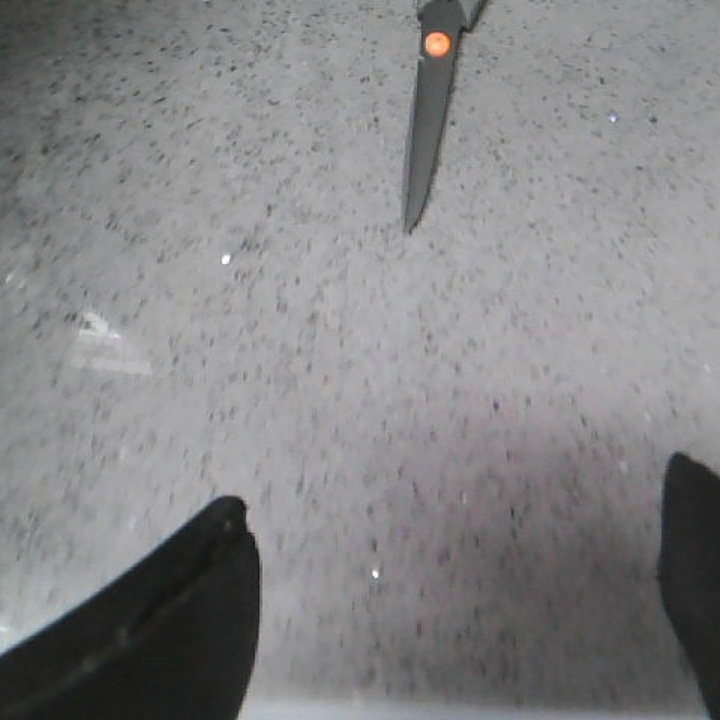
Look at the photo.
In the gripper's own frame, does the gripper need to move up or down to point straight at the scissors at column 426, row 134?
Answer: up
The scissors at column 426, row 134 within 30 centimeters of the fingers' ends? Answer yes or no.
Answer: yes
